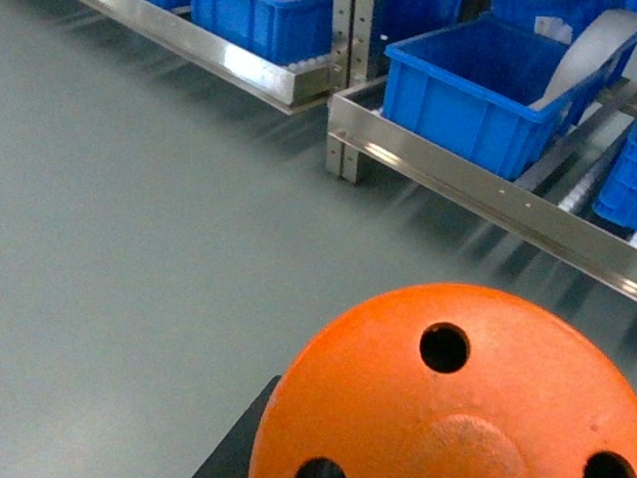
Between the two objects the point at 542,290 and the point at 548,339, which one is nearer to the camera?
the point at 548,339

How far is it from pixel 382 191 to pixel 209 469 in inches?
61.46

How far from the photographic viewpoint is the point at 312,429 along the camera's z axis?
7.6cm

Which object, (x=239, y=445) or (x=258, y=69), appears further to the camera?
(x=258, y=69)

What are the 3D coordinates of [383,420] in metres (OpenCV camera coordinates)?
(0.009, 0.025, 0.075)

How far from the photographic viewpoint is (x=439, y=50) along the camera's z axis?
4.230 feet

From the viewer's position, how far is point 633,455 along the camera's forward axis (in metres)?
0.07

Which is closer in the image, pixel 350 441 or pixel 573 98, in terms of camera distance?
pixel 350 441

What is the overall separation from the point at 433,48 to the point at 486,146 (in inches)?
12.88

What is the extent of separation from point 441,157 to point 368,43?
355 mm

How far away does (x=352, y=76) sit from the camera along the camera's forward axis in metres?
1.38

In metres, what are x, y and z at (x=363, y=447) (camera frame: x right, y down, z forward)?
(0.006, 0.029, 0.075)

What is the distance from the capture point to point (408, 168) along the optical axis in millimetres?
1210

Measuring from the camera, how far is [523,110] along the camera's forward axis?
3.215 feet

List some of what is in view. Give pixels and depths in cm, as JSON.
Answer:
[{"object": "orange cap", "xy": [463, 440], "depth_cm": 7.4}]

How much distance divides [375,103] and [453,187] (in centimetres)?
32.3

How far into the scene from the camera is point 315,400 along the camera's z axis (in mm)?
76

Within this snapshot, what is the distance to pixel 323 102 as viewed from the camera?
143.3 cm
